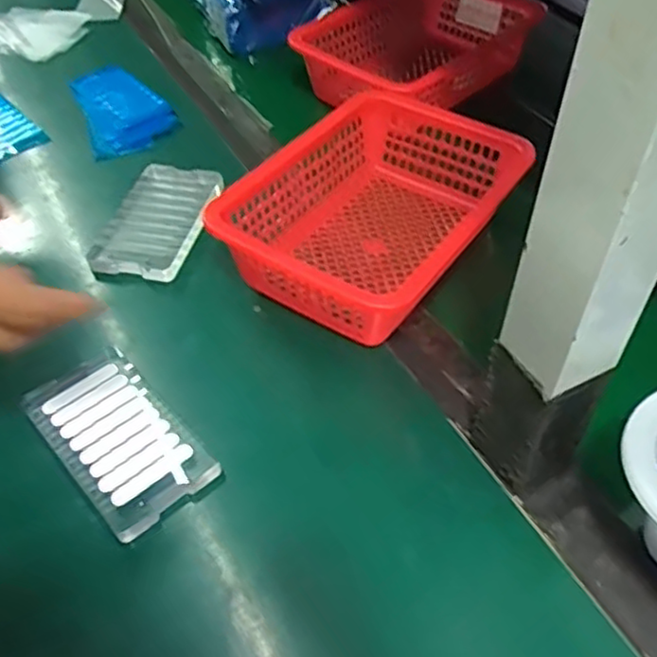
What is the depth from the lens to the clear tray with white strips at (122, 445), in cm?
41.8
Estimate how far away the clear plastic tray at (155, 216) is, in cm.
55.0
